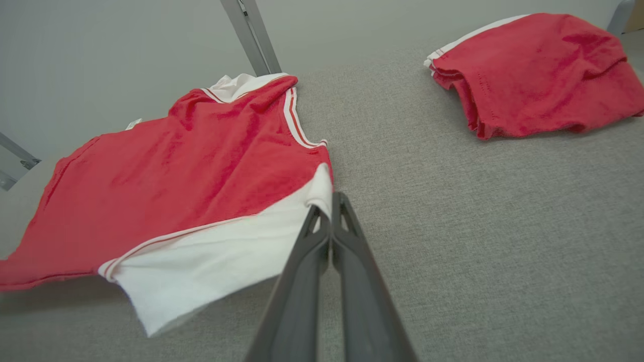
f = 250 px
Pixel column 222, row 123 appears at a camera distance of 32.9 centimeters.
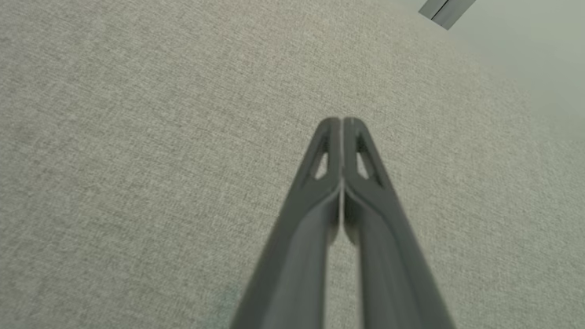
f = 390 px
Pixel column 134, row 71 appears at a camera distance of 20.1 centimeters.
